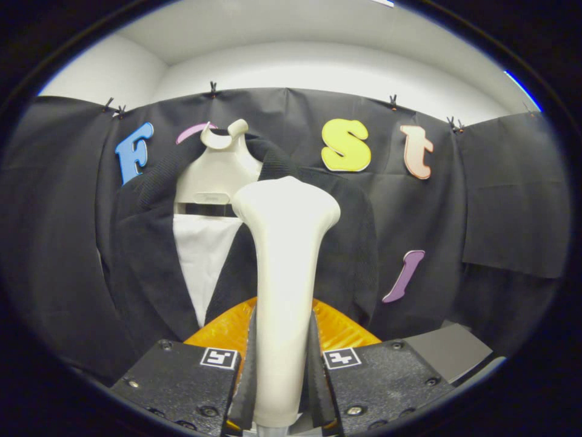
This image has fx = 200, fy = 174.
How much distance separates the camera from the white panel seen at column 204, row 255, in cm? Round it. 21 cm
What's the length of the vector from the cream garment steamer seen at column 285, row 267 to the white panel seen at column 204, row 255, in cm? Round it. 14 cm
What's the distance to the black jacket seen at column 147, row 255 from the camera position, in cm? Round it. 19 cm
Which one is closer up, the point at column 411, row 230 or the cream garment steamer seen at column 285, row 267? The cream garment steamer seen at column 285, row 267
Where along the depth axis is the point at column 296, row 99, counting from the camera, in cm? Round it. 64 cm
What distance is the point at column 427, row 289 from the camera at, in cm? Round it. 72 cm
